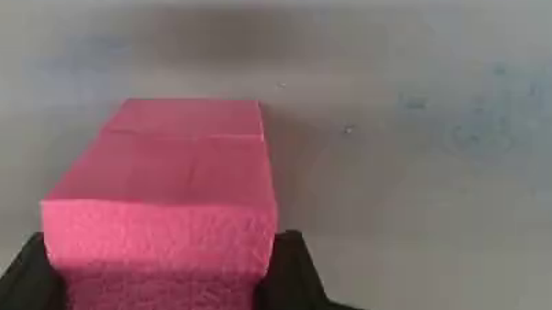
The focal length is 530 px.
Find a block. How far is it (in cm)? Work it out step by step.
Pixel: (159, 222)
Edge pixels: (48, 253), (269, 253)
Size in pixels = 269 - 48 = 221 px
Real size ≈ 5.1 cm
Depth = focal length * real size / size in pixels = 530 * 5.1 / 221 = 12.2 cm
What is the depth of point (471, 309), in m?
0.26
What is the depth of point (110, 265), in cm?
12.3
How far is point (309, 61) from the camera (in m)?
0.24
